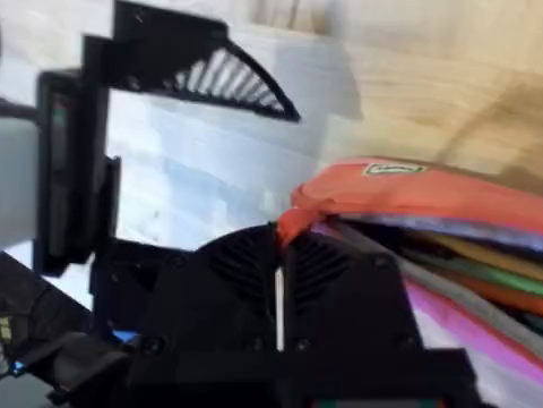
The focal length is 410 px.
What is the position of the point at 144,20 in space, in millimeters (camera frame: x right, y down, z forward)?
(-59, -84, 190)

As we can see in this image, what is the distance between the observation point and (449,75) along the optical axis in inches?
10.87

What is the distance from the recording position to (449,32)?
272 millimetres

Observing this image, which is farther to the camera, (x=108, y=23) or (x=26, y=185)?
(x=108, y=23)

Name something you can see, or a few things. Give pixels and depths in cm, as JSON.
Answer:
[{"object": "pens", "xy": [497, 272], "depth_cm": 24.3}]

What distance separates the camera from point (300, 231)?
0.557 feet

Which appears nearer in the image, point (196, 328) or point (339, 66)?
point (196, 328)

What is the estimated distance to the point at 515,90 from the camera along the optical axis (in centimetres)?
25.9

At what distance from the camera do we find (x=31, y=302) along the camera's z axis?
2068 mm

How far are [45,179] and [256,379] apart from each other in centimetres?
15.1

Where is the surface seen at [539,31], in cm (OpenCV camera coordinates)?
(16.3, -10.5, 24.8)

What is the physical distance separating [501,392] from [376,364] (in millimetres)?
250

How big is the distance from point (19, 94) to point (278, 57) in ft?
1.223

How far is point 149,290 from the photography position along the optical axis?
237mm

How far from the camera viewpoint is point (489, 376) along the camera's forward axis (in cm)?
29.2

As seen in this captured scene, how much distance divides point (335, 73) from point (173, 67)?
0.508ft

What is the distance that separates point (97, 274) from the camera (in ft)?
0.769

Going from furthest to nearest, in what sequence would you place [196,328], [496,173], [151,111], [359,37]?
[151,111], [359,37], [496,173], [196,328]
